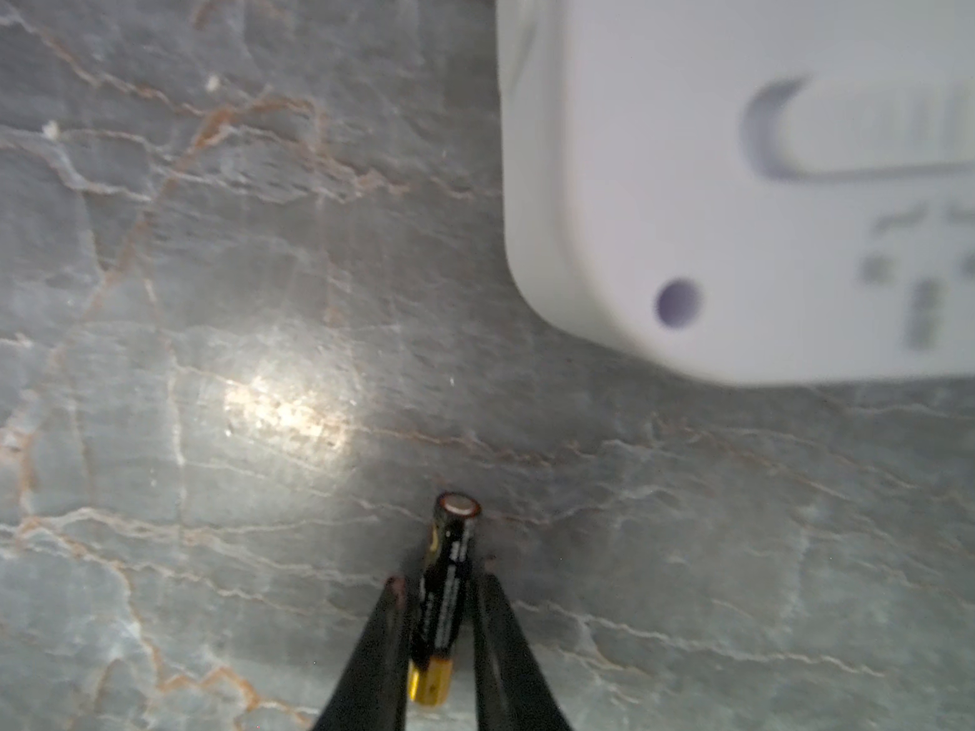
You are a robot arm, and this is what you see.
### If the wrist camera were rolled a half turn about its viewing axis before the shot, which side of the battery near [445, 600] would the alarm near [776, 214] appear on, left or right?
Left.

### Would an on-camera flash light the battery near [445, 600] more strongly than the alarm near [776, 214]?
No.

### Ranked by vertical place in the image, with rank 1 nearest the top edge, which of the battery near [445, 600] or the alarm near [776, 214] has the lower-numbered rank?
The alarm.

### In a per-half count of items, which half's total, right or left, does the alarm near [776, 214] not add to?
Left.

